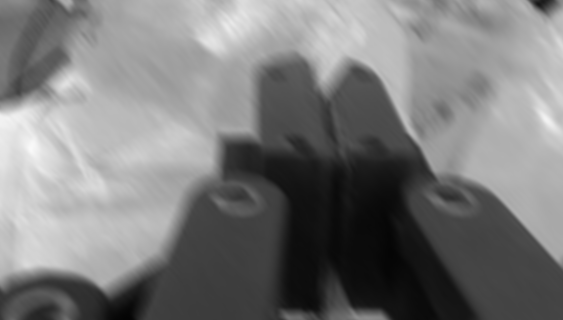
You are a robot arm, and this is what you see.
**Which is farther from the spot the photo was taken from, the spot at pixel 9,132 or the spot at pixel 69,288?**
The spot at pixel 9,132.

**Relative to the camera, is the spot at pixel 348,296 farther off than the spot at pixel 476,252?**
Yes.

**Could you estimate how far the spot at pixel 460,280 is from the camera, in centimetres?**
About 6.4 centimeters.

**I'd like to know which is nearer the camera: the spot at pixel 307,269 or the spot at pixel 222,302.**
The spot at pixel 222,302.

